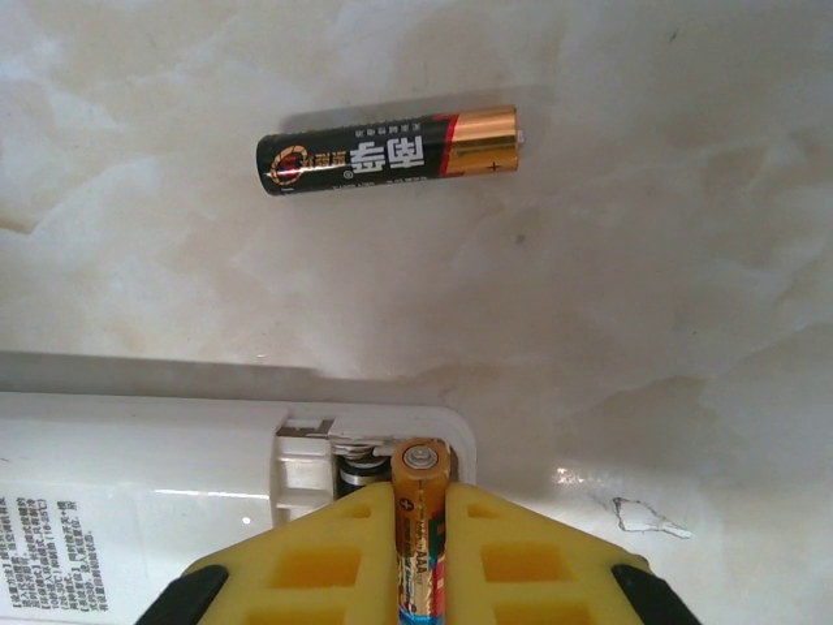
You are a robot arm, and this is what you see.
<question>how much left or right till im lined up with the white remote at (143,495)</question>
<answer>left: 5.1 cm</answer>
